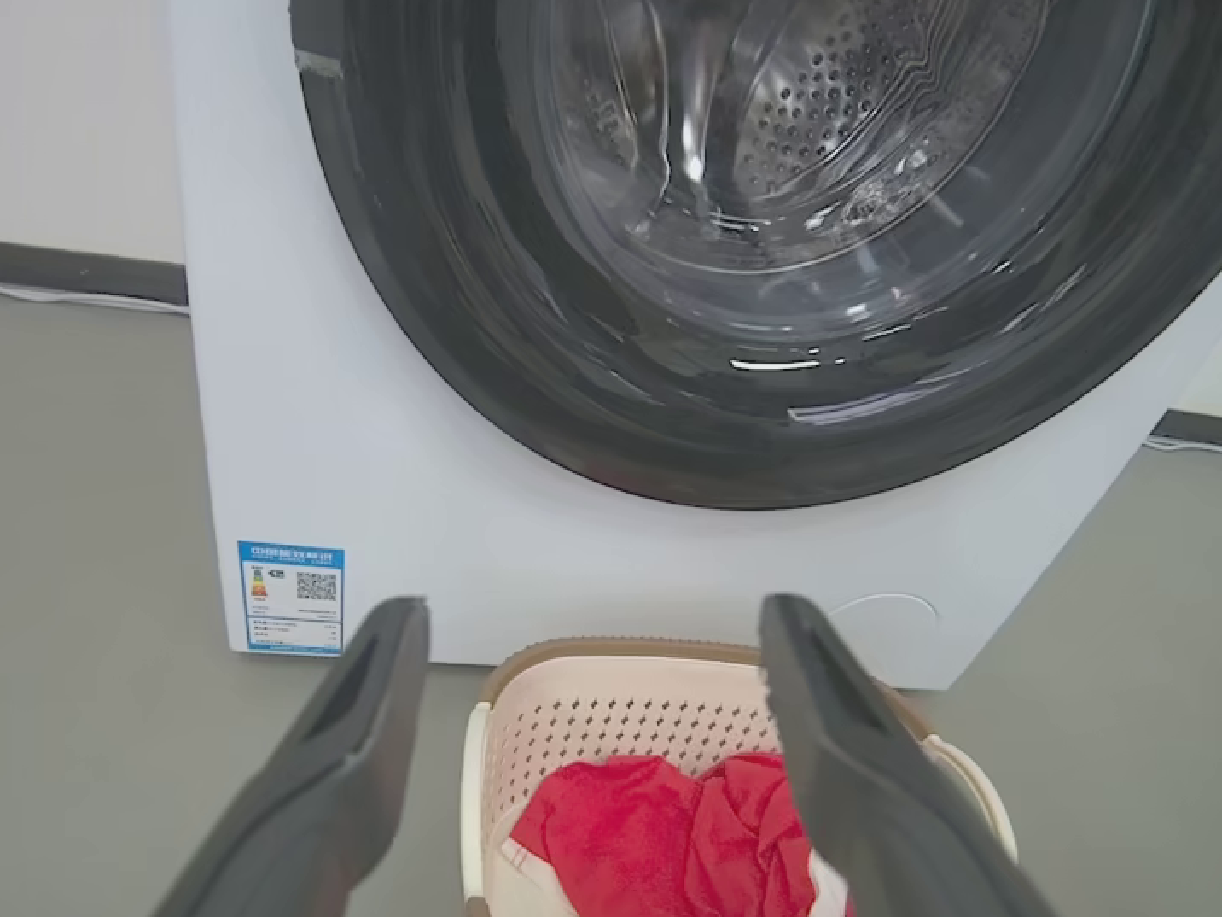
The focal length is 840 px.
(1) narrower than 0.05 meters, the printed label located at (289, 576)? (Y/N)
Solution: N
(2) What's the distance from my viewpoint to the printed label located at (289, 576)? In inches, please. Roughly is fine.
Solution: 24
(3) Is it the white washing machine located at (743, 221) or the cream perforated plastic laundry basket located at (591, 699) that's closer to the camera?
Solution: white washing machine
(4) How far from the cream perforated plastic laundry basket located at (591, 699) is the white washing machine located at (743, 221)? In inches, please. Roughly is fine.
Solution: 13
